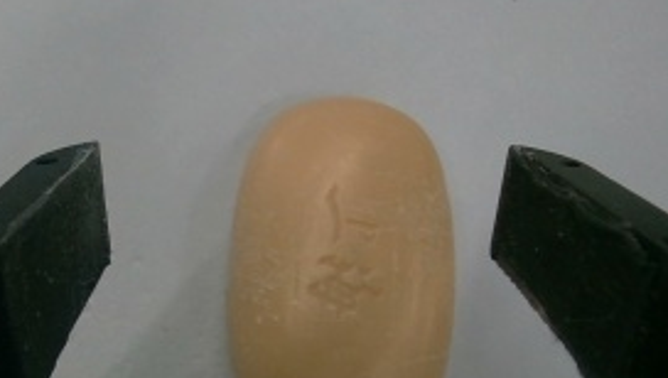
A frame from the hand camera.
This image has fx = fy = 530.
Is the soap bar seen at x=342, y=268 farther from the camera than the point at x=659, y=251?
yes

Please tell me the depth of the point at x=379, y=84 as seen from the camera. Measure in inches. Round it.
7 inches

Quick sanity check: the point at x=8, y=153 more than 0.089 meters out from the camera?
yes

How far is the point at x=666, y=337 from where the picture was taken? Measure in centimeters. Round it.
8 centimeters

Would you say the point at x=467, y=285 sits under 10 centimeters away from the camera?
no

